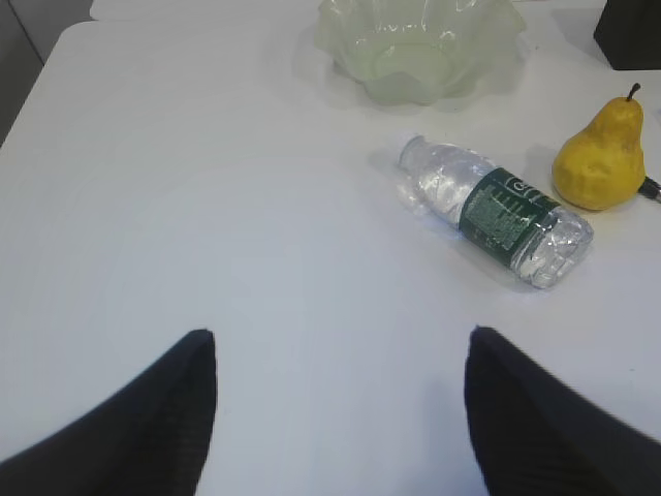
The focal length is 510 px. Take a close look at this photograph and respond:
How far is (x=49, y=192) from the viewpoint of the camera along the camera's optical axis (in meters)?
0.46

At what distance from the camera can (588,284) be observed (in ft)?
1.28

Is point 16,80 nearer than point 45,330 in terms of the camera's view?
No

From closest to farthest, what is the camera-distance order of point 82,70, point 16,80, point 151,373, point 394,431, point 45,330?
point 151,373 < point 394,431 < point 45,330 < point 82,70 < point 16,80

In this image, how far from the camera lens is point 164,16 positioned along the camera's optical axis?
648mm

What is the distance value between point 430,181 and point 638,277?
17.3cm

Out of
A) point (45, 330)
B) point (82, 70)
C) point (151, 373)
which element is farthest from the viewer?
point (82, 70)

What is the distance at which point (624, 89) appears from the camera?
53.4 cm

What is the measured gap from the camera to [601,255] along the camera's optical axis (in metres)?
0.41

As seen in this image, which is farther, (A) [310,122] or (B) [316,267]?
(A) [310,122]

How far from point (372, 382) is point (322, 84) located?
1.108ft

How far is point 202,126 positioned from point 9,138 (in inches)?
7.51

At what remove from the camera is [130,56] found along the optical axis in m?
0.59

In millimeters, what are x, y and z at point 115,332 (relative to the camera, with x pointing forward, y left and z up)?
(375, 158, -74)

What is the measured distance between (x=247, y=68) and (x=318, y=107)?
10.8cm

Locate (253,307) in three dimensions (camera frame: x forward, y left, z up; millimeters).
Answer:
(385, 58, -58)

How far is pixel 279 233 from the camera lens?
42.9cm

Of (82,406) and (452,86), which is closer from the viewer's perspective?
(82,406)

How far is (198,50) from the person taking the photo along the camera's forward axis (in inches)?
23.65

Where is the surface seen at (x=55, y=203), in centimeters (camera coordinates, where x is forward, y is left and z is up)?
(45.6, 24.5, 2.5)

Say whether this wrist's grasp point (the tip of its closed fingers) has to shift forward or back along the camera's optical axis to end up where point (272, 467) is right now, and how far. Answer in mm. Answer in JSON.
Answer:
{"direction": "forward", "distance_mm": 194}

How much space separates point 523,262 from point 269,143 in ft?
0.86

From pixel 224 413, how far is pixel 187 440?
252mm

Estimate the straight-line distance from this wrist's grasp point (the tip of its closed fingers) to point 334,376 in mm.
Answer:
238

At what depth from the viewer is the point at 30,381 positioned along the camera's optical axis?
353mm

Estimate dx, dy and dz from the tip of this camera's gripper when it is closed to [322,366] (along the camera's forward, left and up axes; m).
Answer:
(0.233, 0.008, -0.062)

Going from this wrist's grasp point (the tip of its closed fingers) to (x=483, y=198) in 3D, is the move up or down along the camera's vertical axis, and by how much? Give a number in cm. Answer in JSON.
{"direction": "up", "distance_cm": 5.6}
